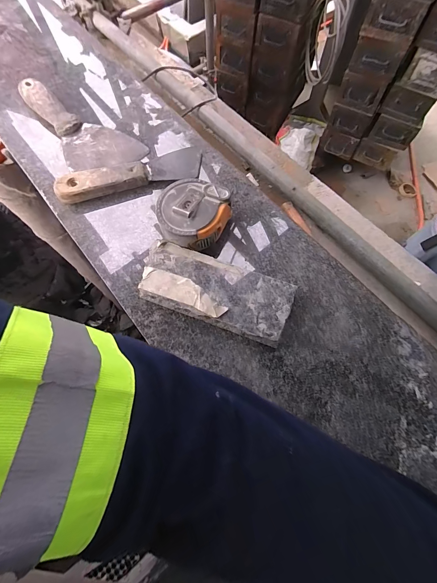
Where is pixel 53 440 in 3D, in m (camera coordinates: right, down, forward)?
(-0.058, 0.053, 0.096)

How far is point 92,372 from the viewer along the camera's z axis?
10.8cm

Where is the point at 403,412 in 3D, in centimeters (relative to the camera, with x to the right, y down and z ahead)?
(16.1, 10.4, 23.5)

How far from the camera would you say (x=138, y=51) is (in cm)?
104.2

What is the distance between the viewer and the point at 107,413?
0.107 m

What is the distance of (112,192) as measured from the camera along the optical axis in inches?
12.61

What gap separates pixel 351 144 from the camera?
5.422ft

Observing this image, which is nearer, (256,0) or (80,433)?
(80,433)

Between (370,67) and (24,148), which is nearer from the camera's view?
(24,148)

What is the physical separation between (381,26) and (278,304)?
162.0 cm

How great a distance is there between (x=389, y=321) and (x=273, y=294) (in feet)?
0.384

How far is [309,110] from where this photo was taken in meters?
1.868

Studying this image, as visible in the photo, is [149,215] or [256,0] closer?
[149,215]

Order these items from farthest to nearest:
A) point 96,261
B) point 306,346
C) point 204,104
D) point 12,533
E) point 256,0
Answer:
point 256,0 → point 204,104 → point 96,261 → point 306,346 → point 12,533

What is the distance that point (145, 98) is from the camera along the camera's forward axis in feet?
1.250

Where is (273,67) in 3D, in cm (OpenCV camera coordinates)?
(29.6, -121.3, 147.6)

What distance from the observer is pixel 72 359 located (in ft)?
0.349

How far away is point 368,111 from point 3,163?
1740 millimetres

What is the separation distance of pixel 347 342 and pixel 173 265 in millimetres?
182

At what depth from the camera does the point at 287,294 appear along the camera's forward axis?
0.255 metres

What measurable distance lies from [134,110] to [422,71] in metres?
1.585

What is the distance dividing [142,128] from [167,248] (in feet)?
0.655

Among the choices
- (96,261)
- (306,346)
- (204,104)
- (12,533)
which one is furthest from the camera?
(204,104)
